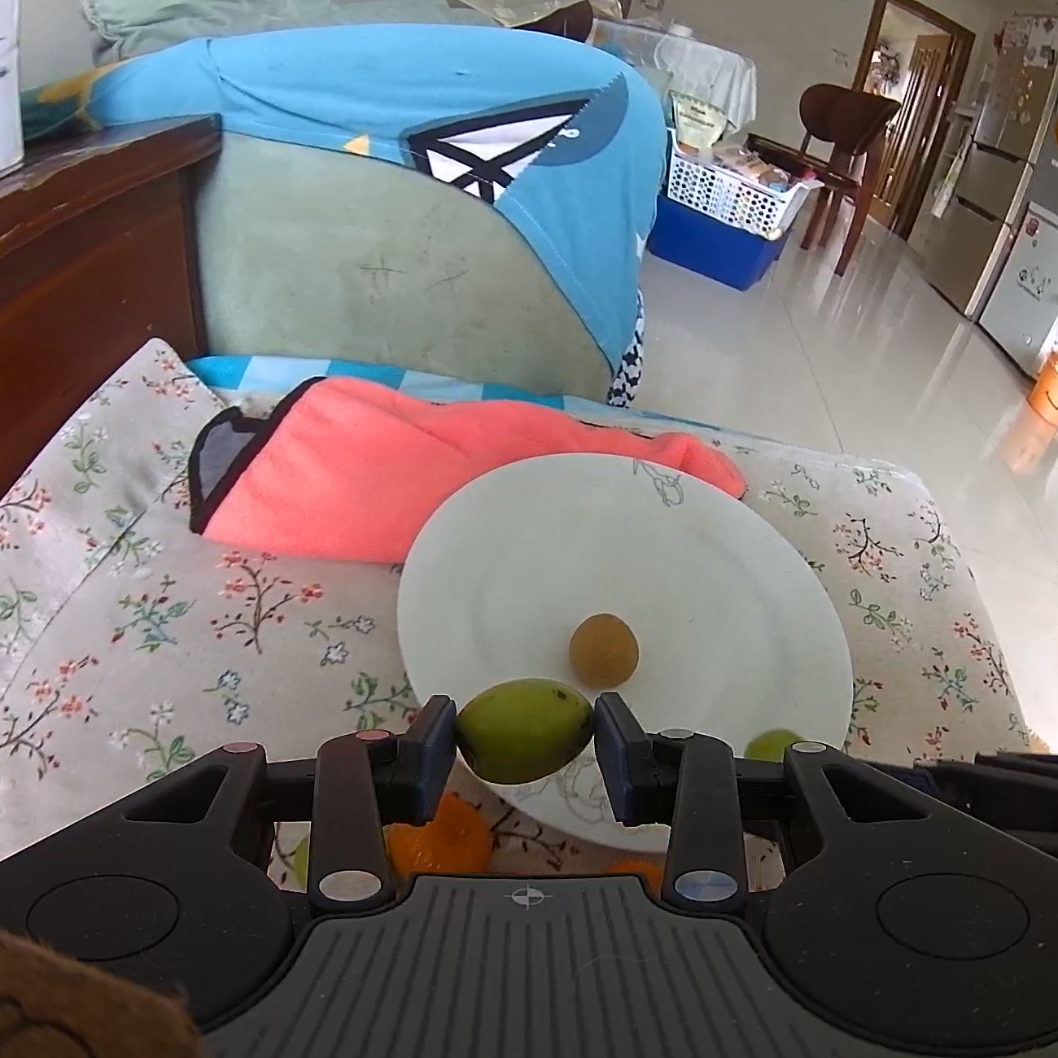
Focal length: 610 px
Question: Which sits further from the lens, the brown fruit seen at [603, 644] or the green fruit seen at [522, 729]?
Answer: brown fruit

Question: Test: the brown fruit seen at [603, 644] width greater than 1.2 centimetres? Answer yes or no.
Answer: Yes.

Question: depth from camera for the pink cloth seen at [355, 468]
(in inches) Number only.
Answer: 11.1

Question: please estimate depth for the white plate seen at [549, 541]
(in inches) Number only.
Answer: 11.4

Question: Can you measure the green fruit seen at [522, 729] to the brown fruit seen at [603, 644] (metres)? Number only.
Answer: 0.105

